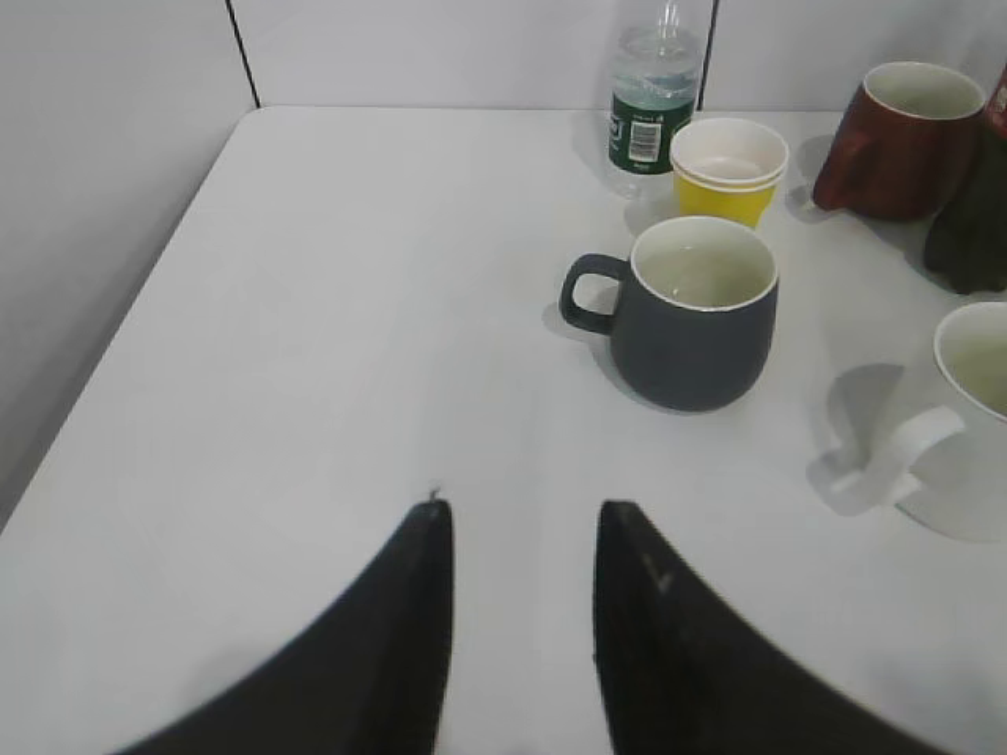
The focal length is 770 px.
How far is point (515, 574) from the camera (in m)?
0.375
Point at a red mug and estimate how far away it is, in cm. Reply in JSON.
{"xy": [905, 140], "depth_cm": 51.3}
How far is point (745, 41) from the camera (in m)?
0.634
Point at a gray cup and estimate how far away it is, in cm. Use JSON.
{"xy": [693, 315], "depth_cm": 38.2}
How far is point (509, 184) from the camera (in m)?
0.604
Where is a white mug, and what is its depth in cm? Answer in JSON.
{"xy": [960, 416], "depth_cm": 34.9}
